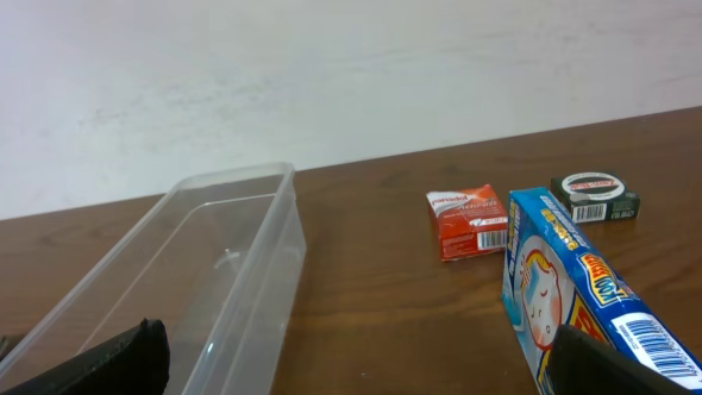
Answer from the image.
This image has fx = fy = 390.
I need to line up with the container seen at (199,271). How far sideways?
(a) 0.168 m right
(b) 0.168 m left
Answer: b
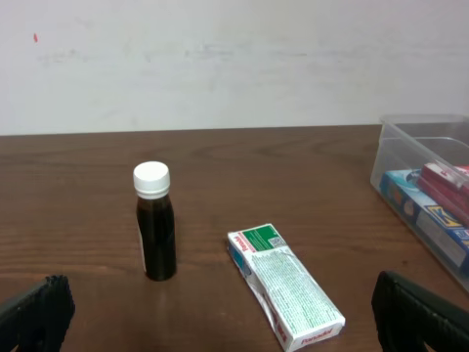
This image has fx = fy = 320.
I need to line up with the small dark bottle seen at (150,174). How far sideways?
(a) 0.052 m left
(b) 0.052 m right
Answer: a
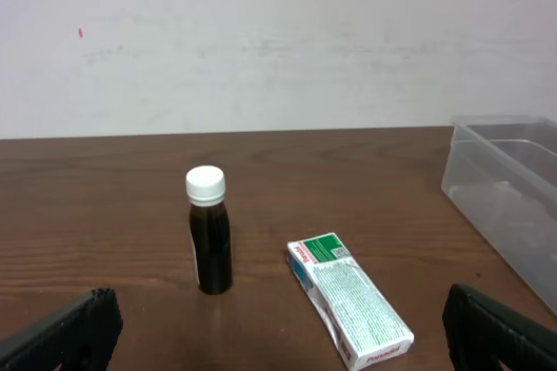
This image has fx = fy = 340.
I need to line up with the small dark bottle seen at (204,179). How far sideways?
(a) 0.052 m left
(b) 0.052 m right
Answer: a
